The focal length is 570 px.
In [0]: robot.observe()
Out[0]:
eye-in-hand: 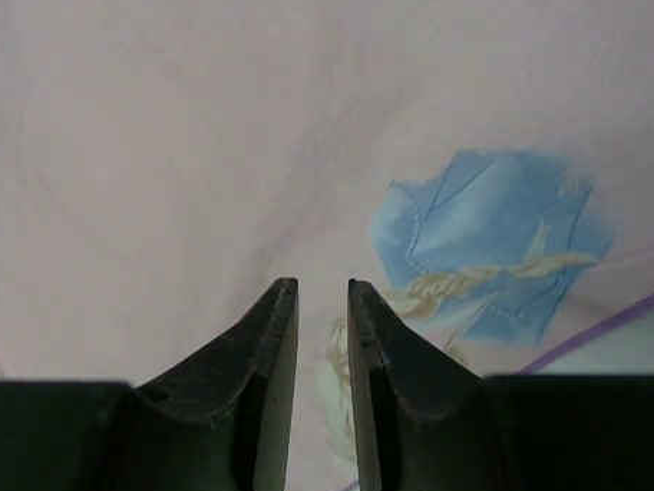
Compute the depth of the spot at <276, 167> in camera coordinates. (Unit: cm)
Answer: 24.4
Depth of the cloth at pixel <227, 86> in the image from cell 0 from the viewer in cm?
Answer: 24.7
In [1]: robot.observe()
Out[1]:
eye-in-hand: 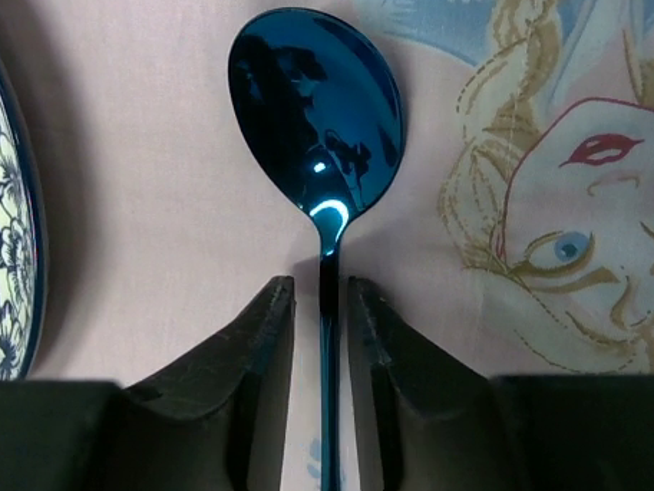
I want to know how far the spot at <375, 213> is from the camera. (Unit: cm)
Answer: 13.6
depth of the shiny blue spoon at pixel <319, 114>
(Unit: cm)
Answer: 12.7
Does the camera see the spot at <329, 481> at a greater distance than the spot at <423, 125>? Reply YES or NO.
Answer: YES
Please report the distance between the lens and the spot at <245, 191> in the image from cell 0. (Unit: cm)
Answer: 25.2
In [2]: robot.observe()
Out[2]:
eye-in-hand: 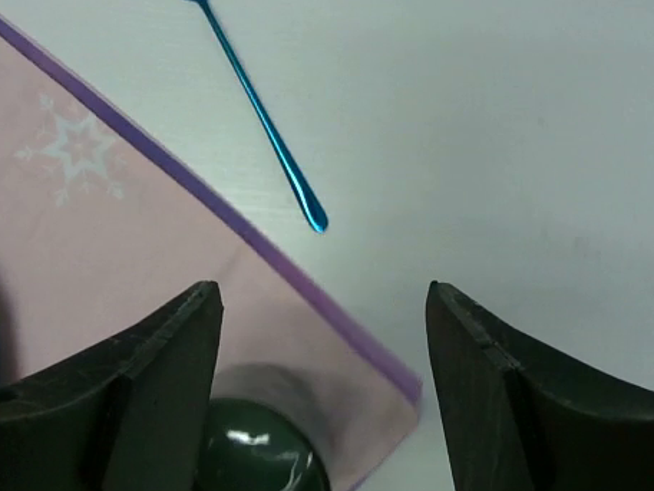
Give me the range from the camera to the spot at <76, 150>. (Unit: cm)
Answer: 32.2
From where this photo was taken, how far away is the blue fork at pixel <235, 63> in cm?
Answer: 32.4
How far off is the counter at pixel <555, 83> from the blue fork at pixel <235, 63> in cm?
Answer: 18.8
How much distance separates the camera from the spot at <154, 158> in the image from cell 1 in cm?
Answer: 14.9
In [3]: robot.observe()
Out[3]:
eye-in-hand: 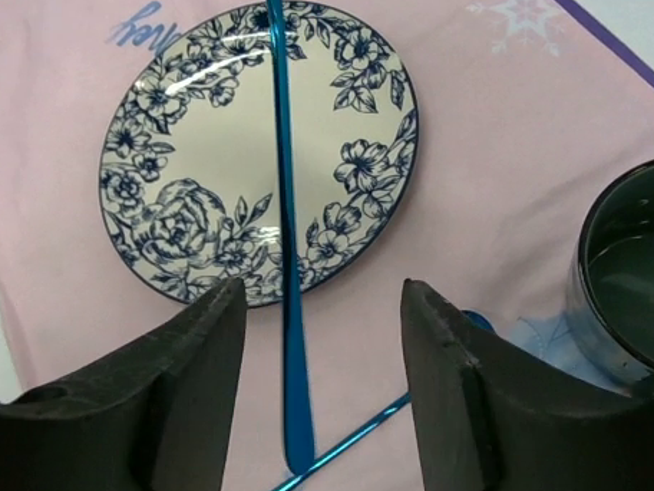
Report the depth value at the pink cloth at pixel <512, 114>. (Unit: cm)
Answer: 33.4
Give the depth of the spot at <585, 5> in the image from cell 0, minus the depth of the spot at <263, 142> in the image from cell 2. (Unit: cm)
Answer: -14.1
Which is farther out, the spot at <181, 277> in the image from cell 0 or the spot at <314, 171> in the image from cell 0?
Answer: spot at <181, 277> in the image from cell 0
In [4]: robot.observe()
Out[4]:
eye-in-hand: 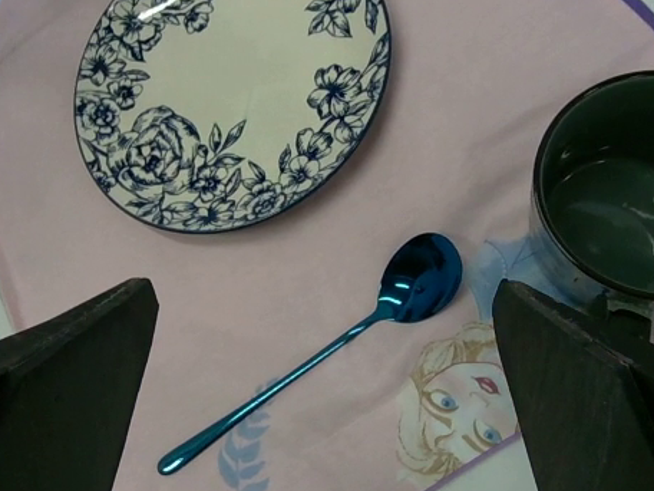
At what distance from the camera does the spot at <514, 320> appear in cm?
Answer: 13.3
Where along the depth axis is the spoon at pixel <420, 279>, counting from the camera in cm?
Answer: 28.7
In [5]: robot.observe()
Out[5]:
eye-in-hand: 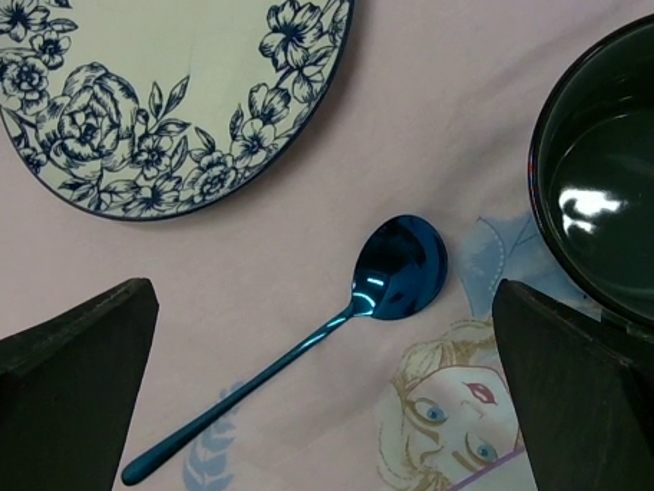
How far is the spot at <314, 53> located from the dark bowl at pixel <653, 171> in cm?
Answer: 15.4
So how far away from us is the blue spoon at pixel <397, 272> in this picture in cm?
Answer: 23.5
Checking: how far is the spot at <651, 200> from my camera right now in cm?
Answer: 22.1
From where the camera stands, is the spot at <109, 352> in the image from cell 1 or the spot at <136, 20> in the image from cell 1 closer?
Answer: spot at <136, 20> in the image from cell 1
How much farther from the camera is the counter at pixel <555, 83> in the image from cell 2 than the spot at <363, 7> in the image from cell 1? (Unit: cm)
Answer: 20.6
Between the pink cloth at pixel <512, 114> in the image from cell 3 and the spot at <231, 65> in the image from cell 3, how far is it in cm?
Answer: 19.7
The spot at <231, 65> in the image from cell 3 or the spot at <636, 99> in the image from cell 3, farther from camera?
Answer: spot at <231, 65> in the image from cell 3
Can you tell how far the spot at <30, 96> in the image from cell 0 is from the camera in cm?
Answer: 30.0
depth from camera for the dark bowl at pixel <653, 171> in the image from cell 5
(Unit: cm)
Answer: 22.1
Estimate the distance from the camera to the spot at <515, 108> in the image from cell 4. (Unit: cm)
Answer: 31.1
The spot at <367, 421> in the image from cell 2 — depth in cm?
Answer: 32.4
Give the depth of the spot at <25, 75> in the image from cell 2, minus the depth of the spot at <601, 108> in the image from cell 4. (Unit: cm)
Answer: 8.9
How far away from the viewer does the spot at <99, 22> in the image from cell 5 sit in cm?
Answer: 30.9
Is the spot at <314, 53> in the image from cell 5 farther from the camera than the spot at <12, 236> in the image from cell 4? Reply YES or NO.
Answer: NO
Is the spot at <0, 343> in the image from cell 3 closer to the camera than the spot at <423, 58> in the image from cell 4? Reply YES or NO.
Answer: NO
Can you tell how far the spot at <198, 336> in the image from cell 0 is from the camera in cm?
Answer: 27.8
